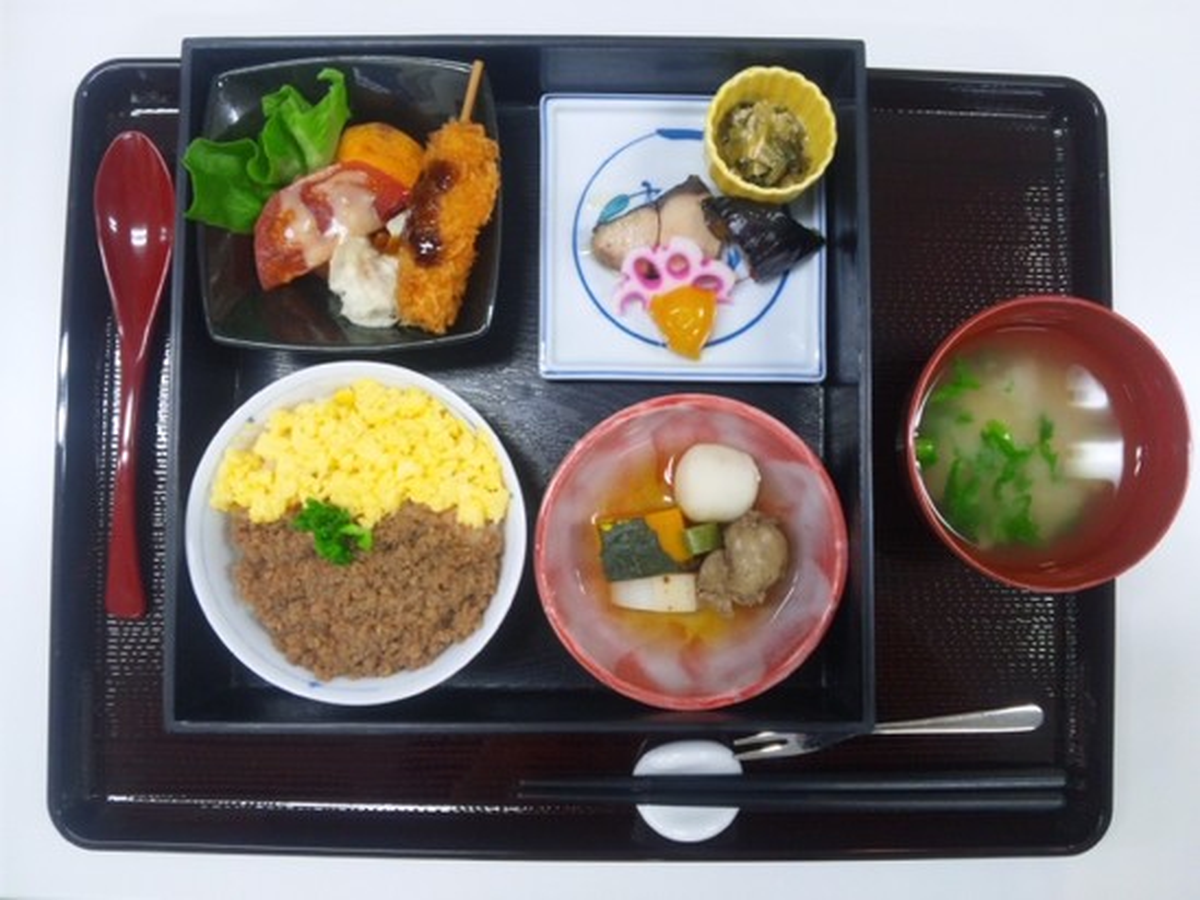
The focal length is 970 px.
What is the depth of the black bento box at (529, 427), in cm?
38.1
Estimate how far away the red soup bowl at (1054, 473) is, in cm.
37.4
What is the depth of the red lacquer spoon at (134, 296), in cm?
39.4
